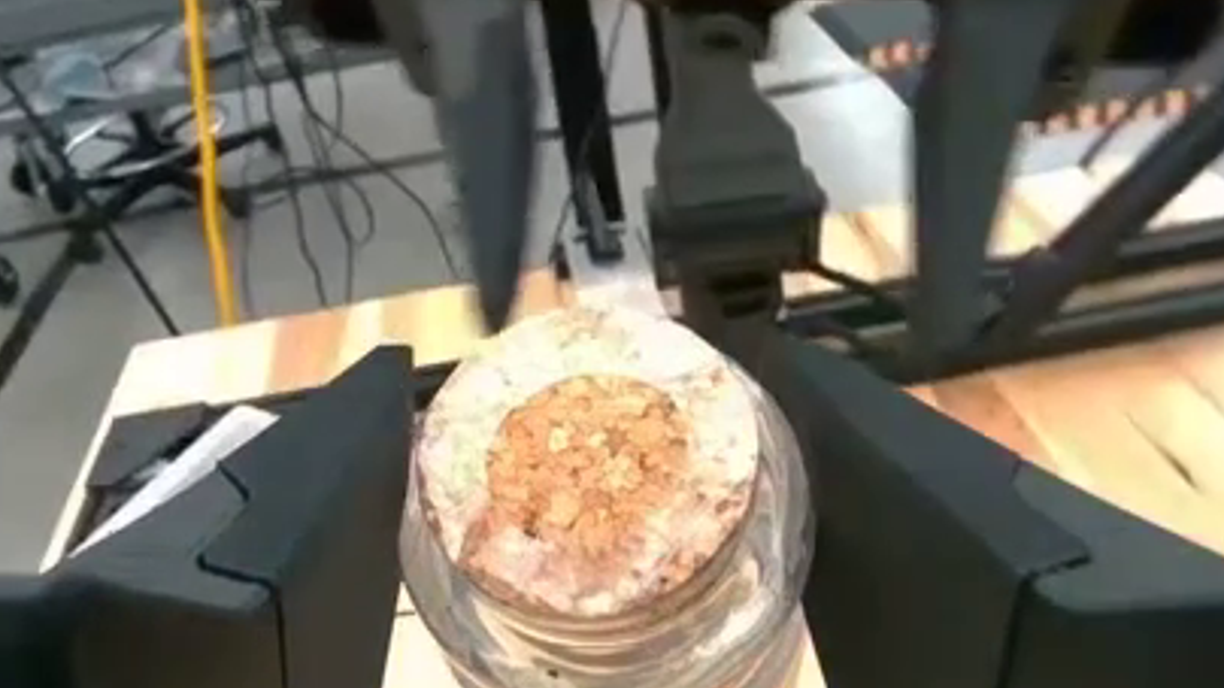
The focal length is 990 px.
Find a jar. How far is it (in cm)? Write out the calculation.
Position in the image: (604, 534)
Edge pixels: (404, 524), (810, 534)
Size in pixels = sqrt((810 - 404)^2 + (534 - 524)^2) = 406 px
Actual size: about 3.6 cm
Distance from the camera = focal length * actual size / size in pixels = 990 * 3.6 / 406 = 8.8 cm
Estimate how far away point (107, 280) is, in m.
2.41
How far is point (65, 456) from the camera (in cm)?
186.2
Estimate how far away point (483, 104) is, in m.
0.16
